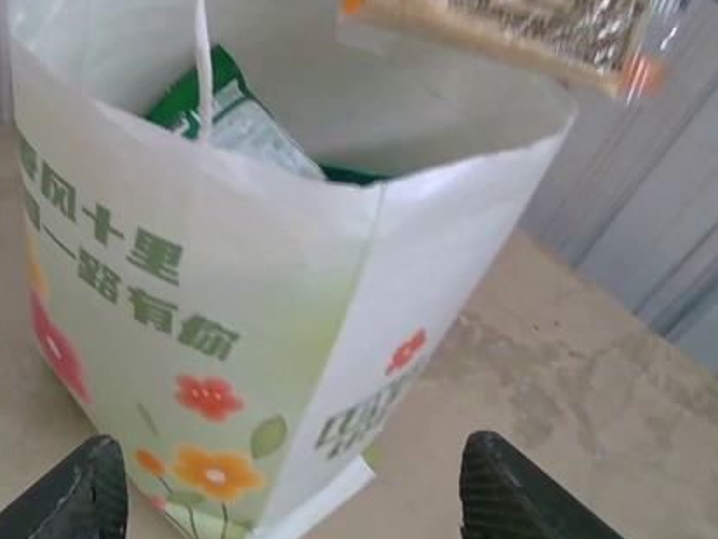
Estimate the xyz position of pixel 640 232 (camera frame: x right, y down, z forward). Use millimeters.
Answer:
(270, -37, 685)

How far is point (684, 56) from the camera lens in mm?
603

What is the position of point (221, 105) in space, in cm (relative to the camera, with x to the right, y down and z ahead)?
(-6.8, -8.1, 32.5)

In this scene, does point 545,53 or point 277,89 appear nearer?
point 545,53

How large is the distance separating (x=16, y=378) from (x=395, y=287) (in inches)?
10.43

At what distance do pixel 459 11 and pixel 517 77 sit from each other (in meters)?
0.132

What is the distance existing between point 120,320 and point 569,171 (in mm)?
556

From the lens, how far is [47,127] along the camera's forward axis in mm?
209

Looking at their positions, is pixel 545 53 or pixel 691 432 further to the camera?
pixel 691 432

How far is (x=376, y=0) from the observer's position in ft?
0.671

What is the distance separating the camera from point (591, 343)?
1.972ft

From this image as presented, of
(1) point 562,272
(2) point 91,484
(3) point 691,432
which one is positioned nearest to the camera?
(2) point 91,484

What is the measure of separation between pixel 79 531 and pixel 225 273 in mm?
143

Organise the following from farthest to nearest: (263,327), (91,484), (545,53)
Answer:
(263,327), (545,53), (91,484)

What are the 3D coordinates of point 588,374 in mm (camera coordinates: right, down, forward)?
(182, 83, 571)

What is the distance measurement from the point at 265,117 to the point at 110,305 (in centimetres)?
12.8

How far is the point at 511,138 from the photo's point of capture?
0.334 metres

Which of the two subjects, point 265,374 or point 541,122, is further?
point 541,122

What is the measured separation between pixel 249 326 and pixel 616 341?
0.459 metres

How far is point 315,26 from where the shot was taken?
13.98 inches

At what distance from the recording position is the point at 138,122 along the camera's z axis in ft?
0.615

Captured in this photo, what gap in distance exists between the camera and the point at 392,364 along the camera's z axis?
11.92 inches

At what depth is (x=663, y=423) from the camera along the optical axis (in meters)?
0.562
